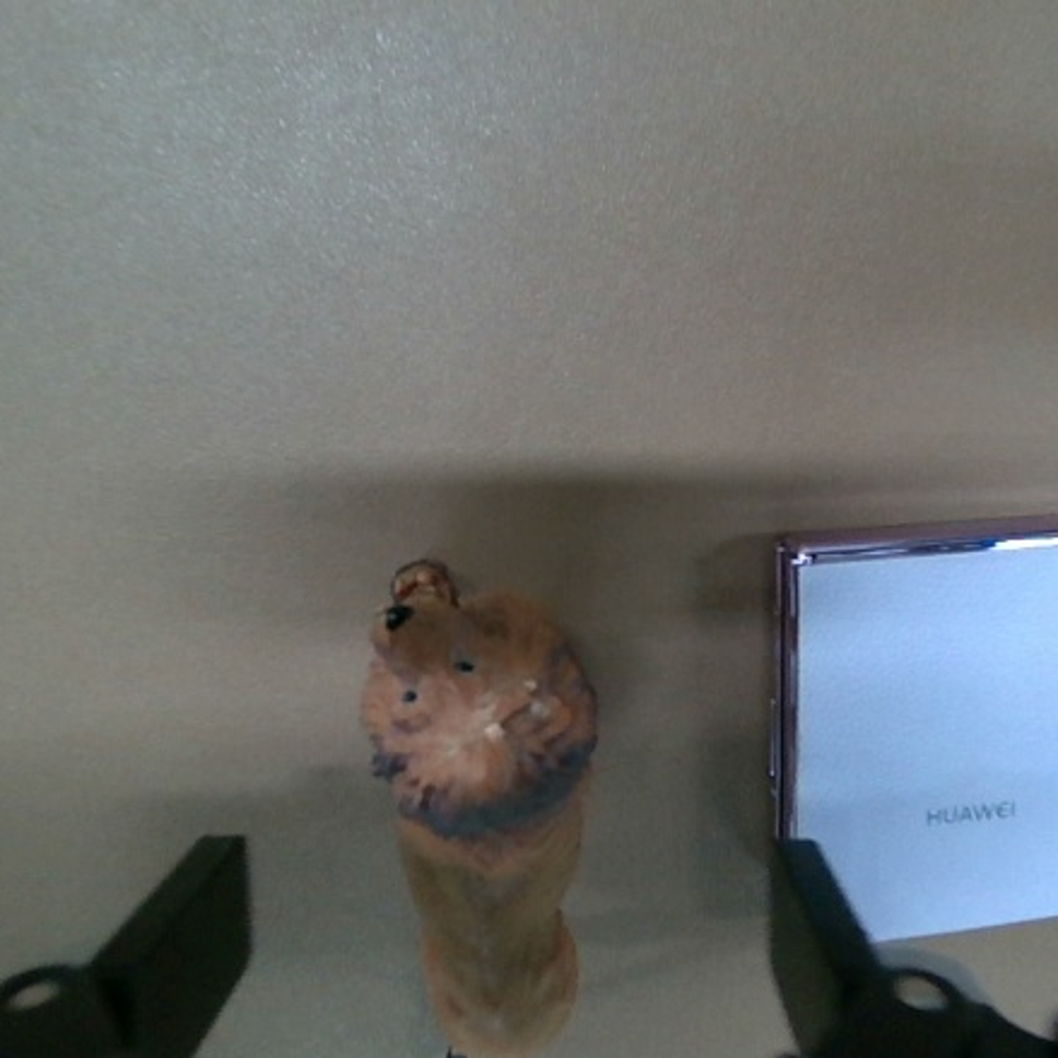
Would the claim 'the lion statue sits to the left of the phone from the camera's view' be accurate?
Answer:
Yes
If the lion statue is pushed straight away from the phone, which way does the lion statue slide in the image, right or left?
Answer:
Left
